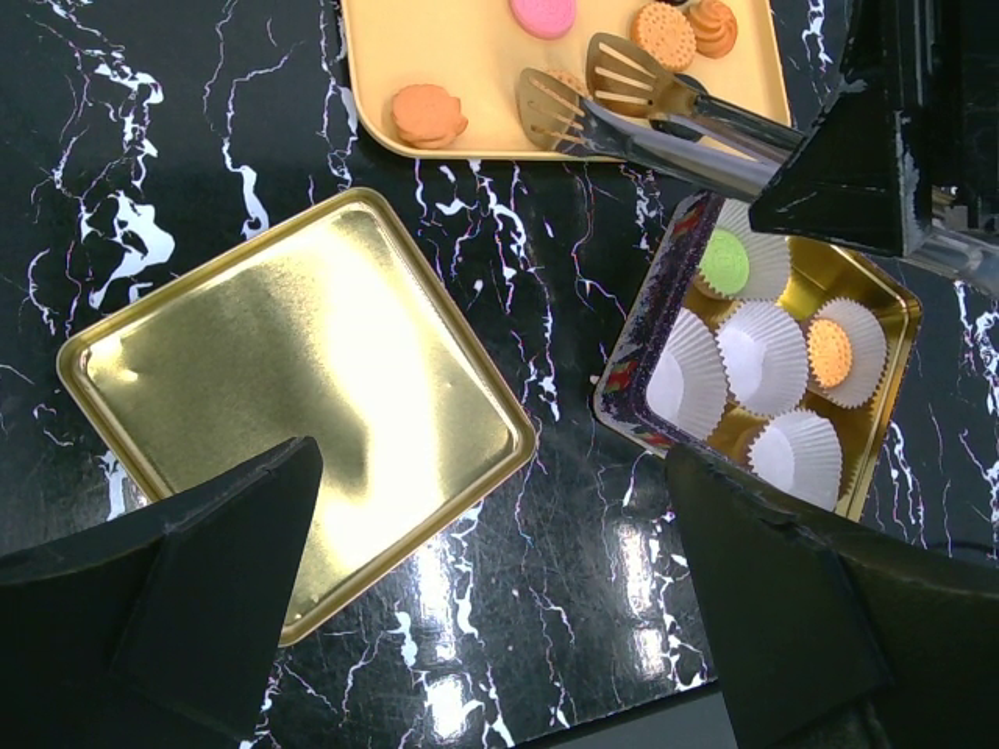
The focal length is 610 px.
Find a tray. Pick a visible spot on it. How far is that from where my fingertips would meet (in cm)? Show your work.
Where the fingertips would meet: pixel (494, 459), depth ≈ 14.9 cm
Tray: pixel (320, 331), depth ≈ 31.8 cm
Forward = object depth - fingertip depth = 31.8 - 14.9 = 16.9 cm
Right of the fingertips ≈ -9.3 cm
Down from the fingertips ≈ -4.5 cm
Total distance = √(forward² + right² + down²) = √(16.9² + (-9.3)² + (-4.5)²) = 19.8 cm
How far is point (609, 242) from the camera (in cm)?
38.6
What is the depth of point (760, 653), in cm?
9.8
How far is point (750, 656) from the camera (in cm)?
10.2
